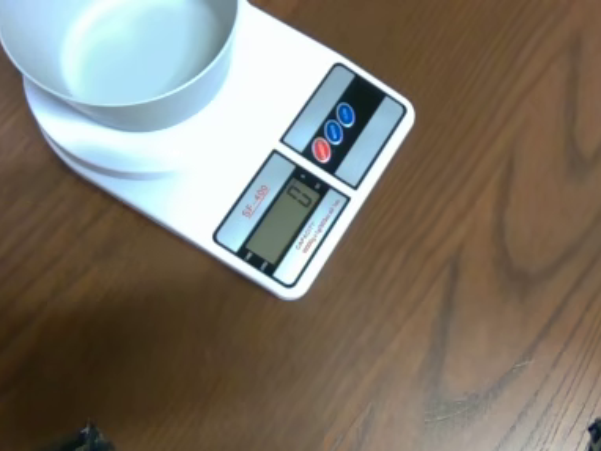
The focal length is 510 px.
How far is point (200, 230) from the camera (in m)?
0.293
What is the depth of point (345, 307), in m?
0.310
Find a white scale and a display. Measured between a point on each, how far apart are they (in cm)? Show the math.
White scale: at (257, 175), depth ≈ 30.4 cm
Display: at (291, 209), depth ≈ 30.4 cm
Gap in the image plane ≈ 2.9 cm
Depth gap = 30.4 - 30.4 = 0.0 cm
Distance = √(gap in the image plane² + depth gap²) = √(2.9² + 0.0²) = 2.9 cm
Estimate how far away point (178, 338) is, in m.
0.299
